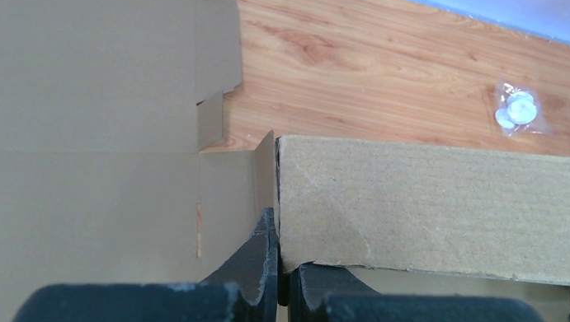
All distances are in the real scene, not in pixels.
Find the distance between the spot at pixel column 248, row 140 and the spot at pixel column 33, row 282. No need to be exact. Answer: 0.26 m
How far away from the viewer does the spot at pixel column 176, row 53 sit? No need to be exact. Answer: 0.45 m
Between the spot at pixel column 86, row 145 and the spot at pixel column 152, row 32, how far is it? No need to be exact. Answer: 0.17 m
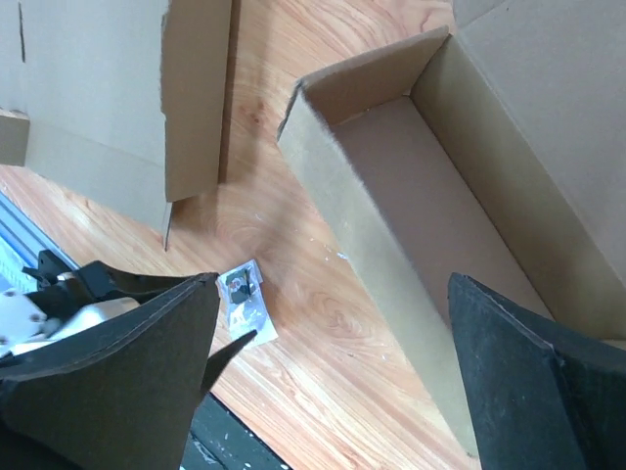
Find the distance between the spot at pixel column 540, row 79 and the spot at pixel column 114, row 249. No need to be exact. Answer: 0.43 m
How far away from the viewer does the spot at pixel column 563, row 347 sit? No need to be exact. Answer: 0.08 m
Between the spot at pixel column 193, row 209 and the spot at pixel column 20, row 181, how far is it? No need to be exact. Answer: 0.33 m
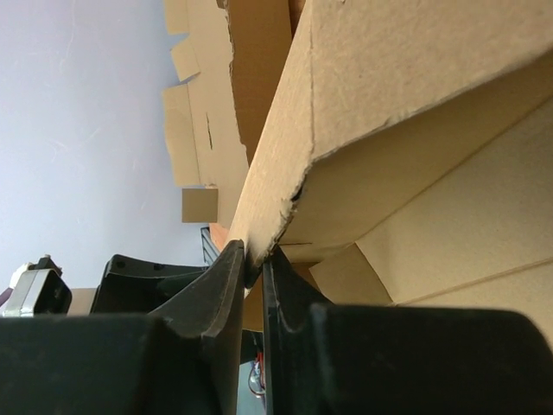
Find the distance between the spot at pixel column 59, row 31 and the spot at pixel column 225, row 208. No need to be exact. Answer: 0.39 m
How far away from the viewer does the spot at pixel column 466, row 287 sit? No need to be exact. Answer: 0.19 m
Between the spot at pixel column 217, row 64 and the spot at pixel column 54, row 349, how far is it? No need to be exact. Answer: 0.50 m
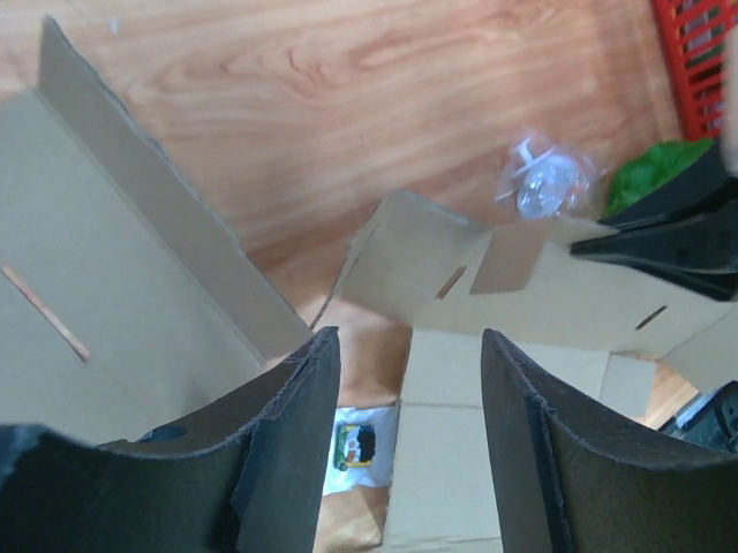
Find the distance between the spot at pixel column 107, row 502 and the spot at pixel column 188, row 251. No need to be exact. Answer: 0.24 m
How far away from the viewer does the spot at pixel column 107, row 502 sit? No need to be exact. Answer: 0.04 m
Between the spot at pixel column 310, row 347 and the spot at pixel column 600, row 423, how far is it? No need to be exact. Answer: 0.07 m
